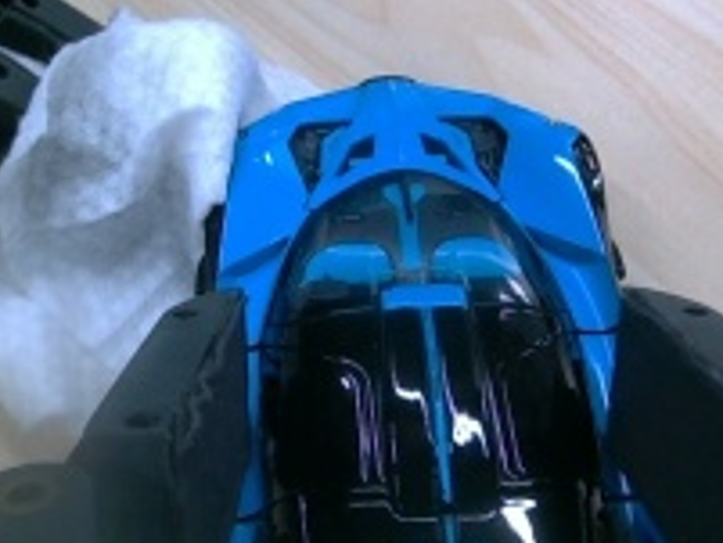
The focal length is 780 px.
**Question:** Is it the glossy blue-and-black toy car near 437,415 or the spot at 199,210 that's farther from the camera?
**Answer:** Probably the spot at 199,210.

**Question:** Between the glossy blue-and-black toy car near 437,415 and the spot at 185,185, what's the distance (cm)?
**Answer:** My estimate is 5.1 cm.

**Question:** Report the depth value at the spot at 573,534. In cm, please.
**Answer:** 8.5 cm or so.

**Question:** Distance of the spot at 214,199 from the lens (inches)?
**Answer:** Depth: 4.5 in.

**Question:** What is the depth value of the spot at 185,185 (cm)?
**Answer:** Close to 11.4 cm.

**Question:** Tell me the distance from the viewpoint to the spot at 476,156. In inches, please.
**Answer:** Roughly 5.0 in from the viewpoint.

